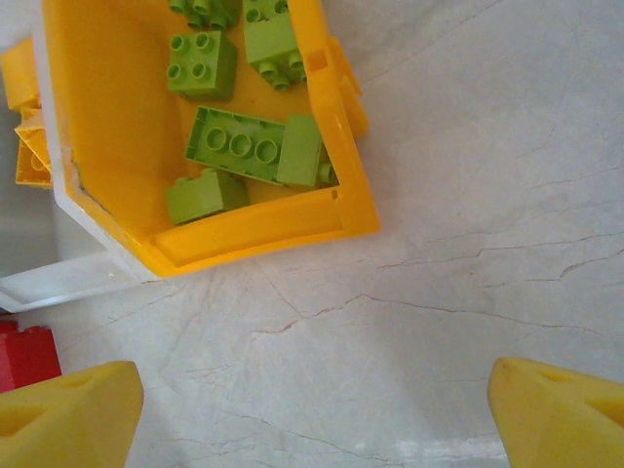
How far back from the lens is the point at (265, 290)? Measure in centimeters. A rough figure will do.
It's roughly 22 centimeters from the lens.

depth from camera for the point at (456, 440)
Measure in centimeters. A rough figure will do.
About 18 centimeters.

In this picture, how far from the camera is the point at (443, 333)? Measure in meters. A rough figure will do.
It's roughly 0.19 meters from the lens.

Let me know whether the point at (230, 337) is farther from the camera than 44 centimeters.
nope

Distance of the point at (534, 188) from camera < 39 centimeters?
yep

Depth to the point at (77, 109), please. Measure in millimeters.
I'd estimate 165 millimeters.

